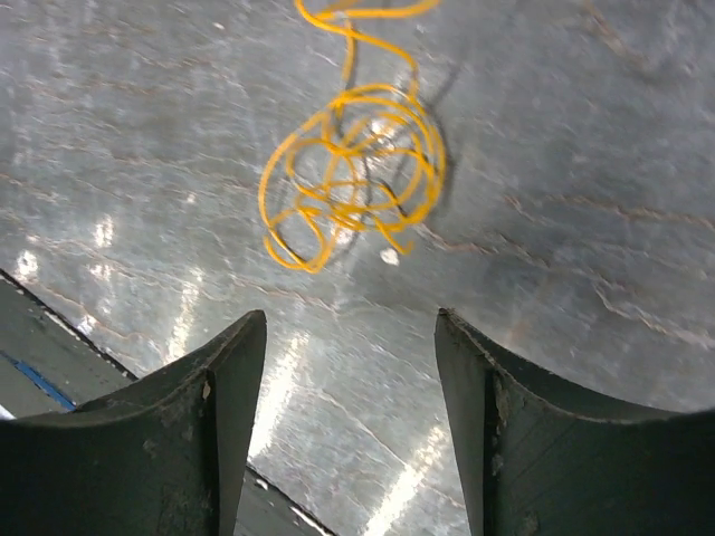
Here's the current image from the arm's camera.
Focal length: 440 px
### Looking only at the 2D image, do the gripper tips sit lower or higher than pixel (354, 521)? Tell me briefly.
The gripper tips are higher in the 2D image.

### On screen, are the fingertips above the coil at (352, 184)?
No.

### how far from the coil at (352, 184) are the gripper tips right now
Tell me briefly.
Straight-line range from the fingertips to the coil at (352, 184): 0.052m.

